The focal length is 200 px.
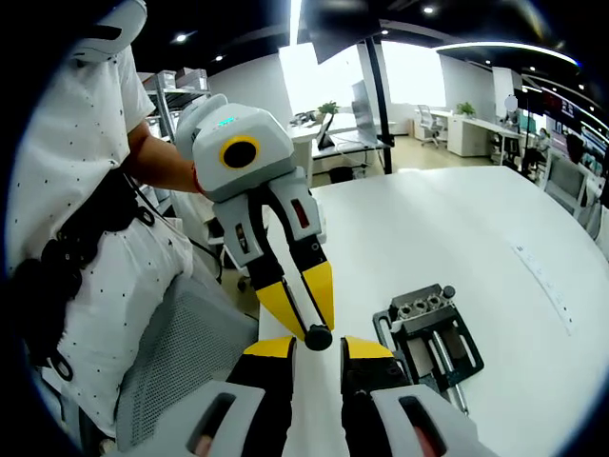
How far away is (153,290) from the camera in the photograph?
17.5cm

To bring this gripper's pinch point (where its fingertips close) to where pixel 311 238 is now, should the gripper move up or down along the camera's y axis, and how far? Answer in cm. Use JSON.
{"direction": "up", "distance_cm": 6.4}

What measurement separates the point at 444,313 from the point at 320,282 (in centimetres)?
20.3

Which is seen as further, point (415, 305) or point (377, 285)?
point (377, 285)

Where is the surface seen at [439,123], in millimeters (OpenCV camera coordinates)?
(2482, -2320, 2898)

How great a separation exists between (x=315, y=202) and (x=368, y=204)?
0.426m

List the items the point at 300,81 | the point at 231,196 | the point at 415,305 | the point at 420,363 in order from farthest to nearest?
the point at 300,81, the point at 415,305, the point at 420,363, the point at 231,196

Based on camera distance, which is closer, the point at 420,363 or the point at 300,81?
the point at 420,363

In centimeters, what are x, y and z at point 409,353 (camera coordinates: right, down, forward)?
(12.5, 14.7, 21.1)

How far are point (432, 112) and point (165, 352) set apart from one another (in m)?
4.641

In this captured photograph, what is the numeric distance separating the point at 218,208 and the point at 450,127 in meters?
4.014

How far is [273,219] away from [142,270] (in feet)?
1.412

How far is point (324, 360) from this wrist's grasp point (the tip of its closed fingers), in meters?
0.166

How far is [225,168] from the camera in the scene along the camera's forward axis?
12.2cm

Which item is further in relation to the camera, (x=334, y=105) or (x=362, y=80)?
(x=334, y=105)

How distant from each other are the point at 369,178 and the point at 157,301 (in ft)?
2.291

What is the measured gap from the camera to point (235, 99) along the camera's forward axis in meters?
3.289

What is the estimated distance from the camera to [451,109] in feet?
10.366

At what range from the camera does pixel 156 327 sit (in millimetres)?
179

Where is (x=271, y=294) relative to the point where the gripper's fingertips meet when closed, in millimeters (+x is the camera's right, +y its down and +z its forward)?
(-33, -24, 10)

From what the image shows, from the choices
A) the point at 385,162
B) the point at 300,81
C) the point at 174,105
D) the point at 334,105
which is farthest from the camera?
the point at 300,81

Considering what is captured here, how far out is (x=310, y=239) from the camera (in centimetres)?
14.5

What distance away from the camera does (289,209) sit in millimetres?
152

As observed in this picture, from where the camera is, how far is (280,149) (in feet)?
0.423

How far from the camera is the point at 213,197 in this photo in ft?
0.474

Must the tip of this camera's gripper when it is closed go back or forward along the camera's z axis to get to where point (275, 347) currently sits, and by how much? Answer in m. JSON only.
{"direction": "back", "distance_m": 0.038}

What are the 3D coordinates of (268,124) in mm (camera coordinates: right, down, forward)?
(-28, -74, 110)
